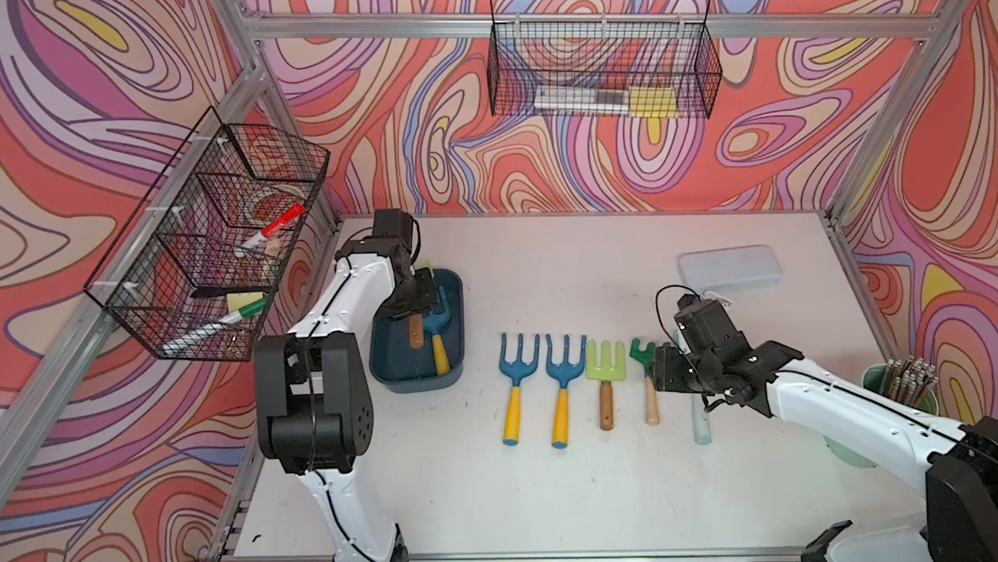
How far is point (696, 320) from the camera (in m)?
0.69
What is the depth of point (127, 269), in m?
0.64
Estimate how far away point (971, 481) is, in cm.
42.8
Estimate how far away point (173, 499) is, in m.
0.76
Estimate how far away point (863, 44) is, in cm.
96.2
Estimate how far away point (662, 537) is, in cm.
81.9
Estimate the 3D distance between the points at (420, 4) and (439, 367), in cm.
63.6
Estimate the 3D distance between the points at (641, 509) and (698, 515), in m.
0.09
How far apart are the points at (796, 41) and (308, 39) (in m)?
0.88
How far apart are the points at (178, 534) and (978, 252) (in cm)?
129.2
